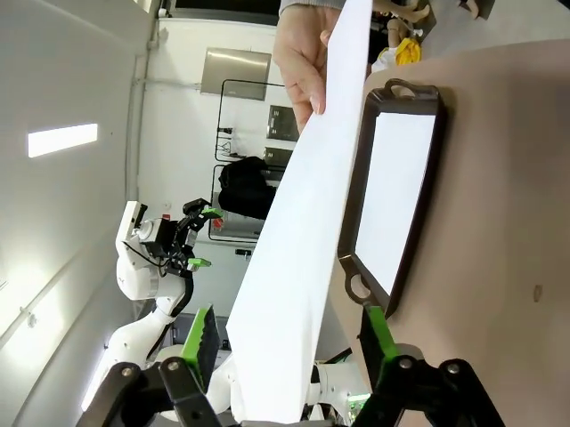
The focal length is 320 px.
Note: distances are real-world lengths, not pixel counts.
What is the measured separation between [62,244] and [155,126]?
5.737ft

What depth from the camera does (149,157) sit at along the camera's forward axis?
3.625 metres

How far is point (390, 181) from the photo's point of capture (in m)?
0.499

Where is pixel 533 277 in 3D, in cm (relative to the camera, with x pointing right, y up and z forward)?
(20.8, -4.3, 20.5)

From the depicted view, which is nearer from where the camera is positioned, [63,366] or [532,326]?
[532,326]

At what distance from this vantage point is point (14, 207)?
182.0cm

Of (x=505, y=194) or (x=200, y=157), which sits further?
(x=200, y=157)

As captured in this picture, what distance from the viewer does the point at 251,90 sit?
3377mm

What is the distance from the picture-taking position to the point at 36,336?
2.028m

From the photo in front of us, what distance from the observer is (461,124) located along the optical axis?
31.2 centimetres

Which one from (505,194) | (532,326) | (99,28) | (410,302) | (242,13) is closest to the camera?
(532,326)

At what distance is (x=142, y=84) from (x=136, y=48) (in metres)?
0.446

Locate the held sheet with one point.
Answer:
(303, 241)

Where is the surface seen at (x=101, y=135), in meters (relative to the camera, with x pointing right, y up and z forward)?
(-1.805, 0.905, 2.890)

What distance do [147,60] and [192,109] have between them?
2.801 ft

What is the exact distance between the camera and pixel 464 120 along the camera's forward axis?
0.306 metres

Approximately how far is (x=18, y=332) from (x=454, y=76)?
285.4 centimetres

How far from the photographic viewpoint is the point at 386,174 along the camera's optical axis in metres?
0.517
